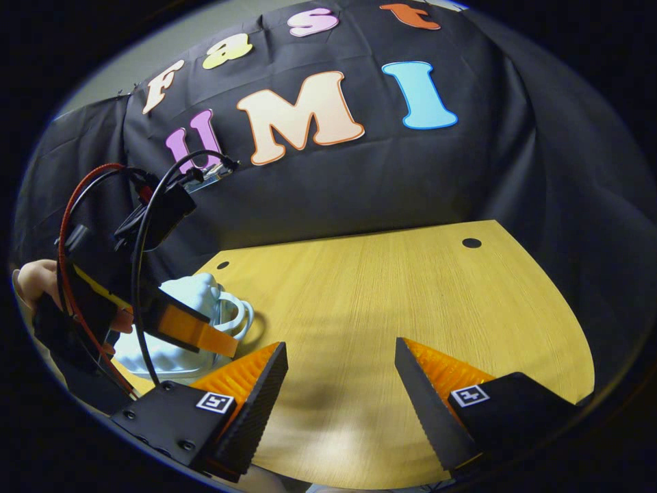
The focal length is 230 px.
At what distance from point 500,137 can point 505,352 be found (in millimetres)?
723

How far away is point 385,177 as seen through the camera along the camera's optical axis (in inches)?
24.74

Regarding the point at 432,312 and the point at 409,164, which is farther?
the point at 409,164

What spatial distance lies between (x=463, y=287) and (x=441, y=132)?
0.511 m

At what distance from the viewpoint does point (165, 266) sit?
3.416 ft

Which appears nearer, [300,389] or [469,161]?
[300,389]

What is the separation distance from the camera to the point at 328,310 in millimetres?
454

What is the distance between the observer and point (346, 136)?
23.05 inches

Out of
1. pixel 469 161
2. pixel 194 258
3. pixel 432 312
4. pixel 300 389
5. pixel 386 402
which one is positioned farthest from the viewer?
pixel 194 258

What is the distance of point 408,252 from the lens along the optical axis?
58.2cm

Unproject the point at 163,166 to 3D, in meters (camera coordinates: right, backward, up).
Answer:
(-0.753, -0.725, 0.420)

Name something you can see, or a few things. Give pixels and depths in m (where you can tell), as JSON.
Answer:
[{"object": "table", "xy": [379, 294], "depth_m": 0.461}, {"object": "suitcase", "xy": [194, 293]}]

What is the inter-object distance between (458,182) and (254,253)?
782 millimetres

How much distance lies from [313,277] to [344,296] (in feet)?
0.425

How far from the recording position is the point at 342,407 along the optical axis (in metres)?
0.241

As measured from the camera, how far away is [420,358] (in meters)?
0.110

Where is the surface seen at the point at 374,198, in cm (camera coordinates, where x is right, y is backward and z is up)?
(14.5, -67.2, 17.1)

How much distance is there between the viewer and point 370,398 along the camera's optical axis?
0.811 ft
